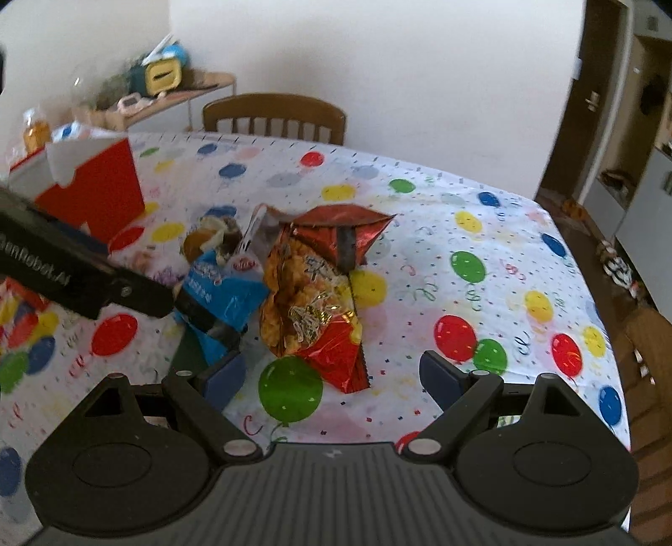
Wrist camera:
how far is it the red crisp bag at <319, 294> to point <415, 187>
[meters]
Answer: 0.317 meters.
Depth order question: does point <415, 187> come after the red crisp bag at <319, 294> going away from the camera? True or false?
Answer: True.
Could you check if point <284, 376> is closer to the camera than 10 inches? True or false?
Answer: True.
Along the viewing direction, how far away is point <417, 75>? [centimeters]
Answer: 88.2 centimeters.
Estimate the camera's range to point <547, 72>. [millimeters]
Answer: 705 millimeters.
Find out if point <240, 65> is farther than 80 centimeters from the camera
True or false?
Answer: True.
